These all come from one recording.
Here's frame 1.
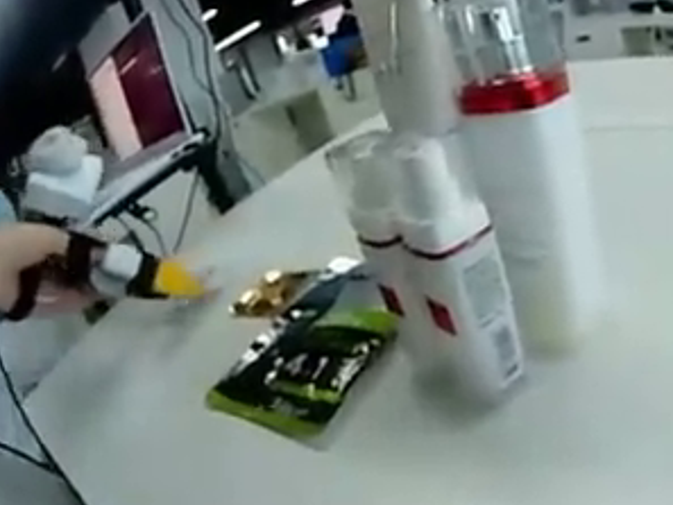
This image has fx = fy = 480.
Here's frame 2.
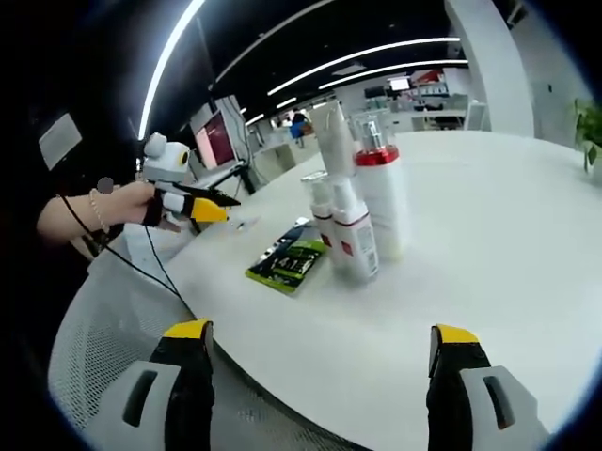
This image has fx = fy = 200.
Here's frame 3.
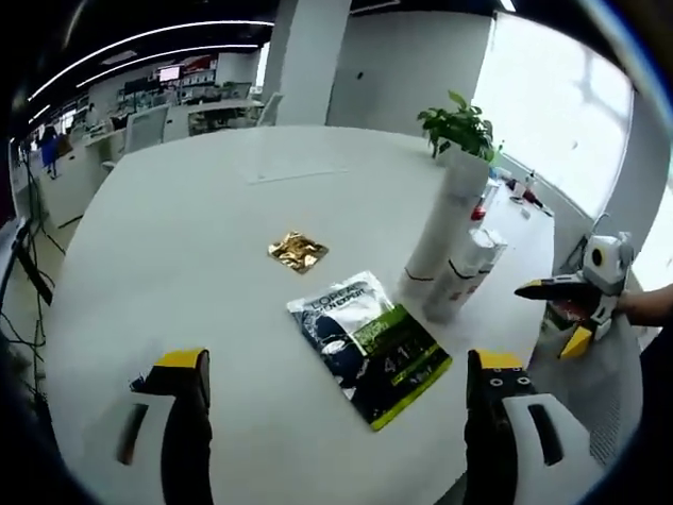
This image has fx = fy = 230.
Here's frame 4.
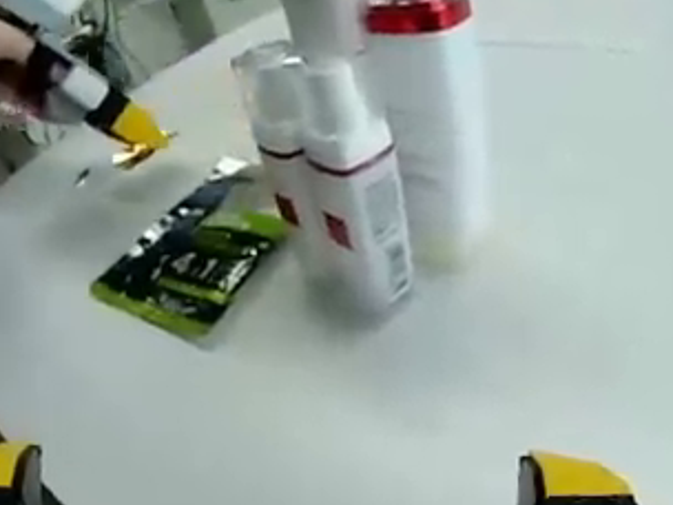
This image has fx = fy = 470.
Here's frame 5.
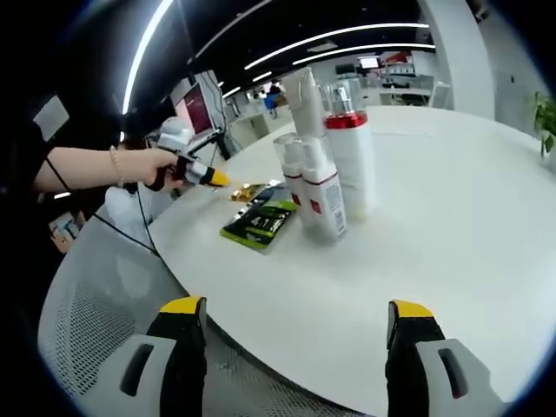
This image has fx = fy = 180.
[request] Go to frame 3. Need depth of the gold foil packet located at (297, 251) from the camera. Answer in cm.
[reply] 30.8
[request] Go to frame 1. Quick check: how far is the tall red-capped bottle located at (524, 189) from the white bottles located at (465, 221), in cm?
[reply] 3.4
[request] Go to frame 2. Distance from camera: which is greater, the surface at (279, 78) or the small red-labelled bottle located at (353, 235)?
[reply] surface at (279, 78)
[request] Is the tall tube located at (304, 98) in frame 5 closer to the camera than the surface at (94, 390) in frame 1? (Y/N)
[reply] Y.
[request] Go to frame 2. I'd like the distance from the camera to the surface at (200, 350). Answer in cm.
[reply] 6.9
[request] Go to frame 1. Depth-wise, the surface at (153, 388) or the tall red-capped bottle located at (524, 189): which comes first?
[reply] tall red-capped bottle located at (524, 189)
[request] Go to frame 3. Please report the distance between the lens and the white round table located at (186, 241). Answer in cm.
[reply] 28.4
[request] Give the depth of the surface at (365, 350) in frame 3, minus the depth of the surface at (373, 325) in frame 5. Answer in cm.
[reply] 8.6
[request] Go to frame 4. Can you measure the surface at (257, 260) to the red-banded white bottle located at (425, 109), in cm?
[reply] 13.2
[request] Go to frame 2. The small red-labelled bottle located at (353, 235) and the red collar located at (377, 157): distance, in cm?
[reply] 7.5
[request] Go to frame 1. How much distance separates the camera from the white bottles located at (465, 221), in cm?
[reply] 16.3
